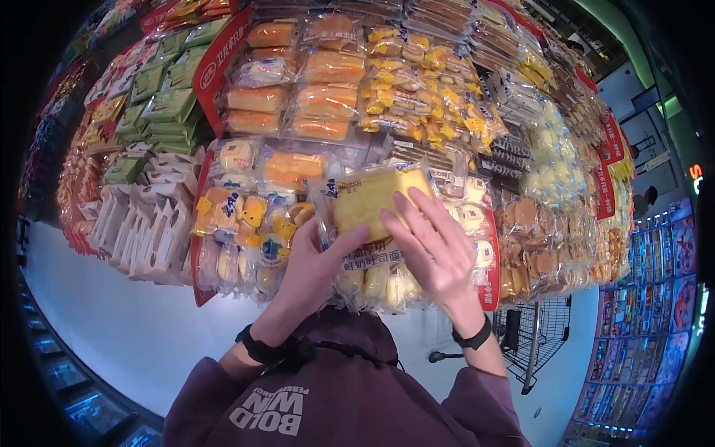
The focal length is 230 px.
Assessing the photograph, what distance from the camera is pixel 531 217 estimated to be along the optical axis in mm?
410

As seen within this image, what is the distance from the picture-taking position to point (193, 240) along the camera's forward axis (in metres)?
0.295

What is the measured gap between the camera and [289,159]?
0.335 m

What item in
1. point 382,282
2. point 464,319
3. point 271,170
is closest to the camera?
point 464,319

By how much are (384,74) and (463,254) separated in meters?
0.287

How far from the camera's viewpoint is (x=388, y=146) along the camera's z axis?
39.5cm

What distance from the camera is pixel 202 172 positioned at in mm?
303

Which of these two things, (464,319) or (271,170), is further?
(271,170)

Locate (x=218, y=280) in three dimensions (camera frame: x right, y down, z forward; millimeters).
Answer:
(-253, 86, 328)

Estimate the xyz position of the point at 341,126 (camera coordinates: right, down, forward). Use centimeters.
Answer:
(-4.2, -17.6, 35.9)

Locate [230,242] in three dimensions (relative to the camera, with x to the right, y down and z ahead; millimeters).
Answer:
(-231, 21, 341)

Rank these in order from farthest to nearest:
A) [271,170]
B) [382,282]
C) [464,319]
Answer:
1. [382,282]
2. [271,170]
3. [464,319]

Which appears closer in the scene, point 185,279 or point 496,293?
point 185,279

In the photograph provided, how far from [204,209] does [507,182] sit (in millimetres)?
618

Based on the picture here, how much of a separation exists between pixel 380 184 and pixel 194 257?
1.042 ft

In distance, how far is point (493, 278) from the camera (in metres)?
0.437

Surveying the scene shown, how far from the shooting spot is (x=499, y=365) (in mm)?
283

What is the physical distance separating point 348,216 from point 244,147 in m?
0.227

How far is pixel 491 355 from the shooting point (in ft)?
0.924

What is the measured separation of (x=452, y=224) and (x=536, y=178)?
379 mm

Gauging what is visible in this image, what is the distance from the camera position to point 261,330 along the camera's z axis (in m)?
0.229

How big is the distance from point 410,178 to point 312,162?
6.52 inches
